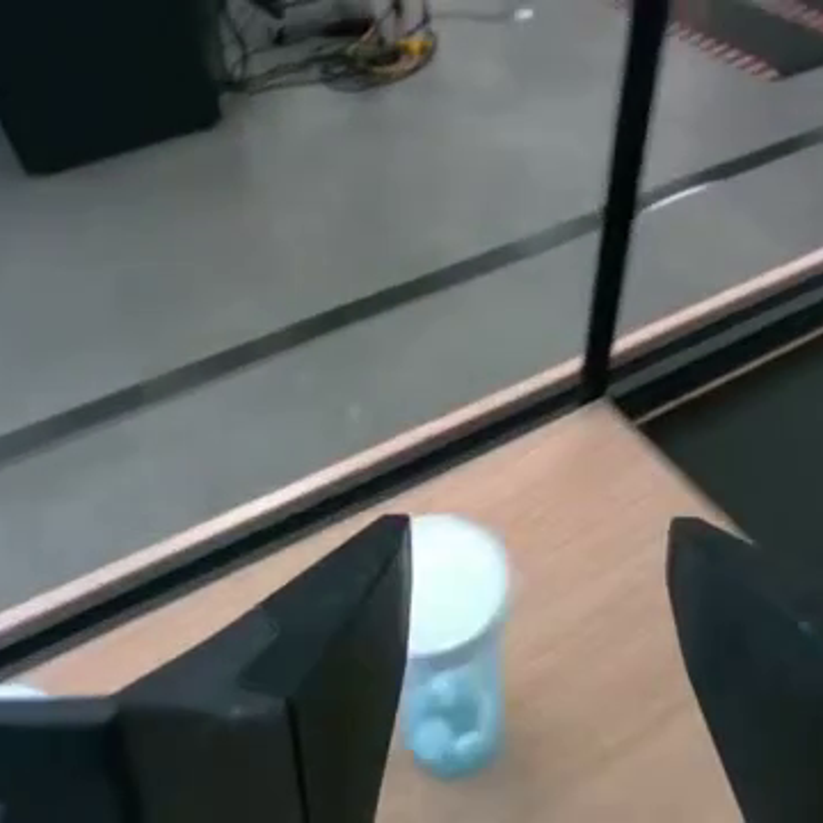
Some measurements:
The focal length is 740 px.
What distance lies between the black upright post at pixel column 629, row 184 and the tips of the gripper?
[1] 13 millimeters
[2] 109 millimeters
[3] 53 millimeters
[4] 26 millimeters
2
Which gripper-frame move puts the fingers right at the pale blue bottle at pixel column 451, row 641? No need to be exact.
left: 14 millimeters / down: 18 millimeters / forward: 1 millimeter
